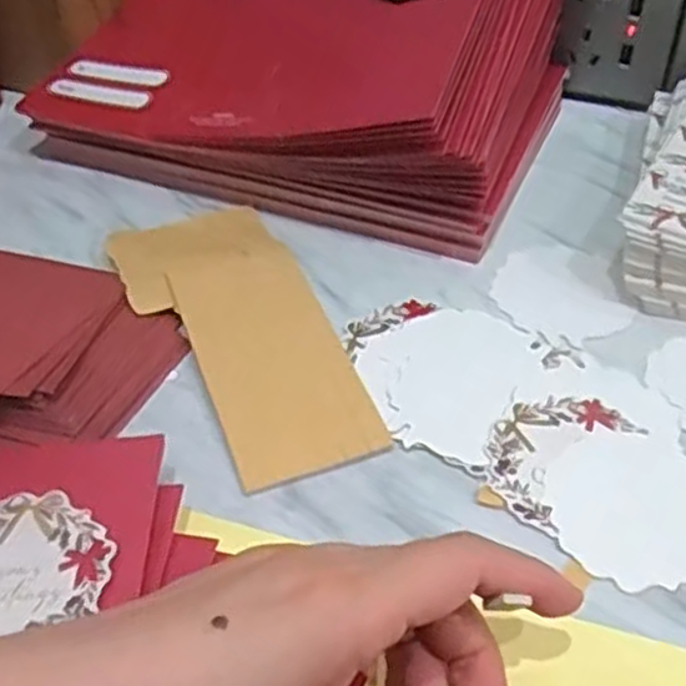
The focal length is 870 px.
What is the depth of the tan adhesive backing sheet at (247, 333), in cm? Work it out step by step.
Edges: (178, 221), (318, 472)
Physical span ~ 13.0 cm
Apparent span = sqrt((318 - 178)**2 + (472 - 221)**2) = 287 px
Depth = focal length * physical span / apparent span = 870 * 13.0 / 287 = 39.4 cm
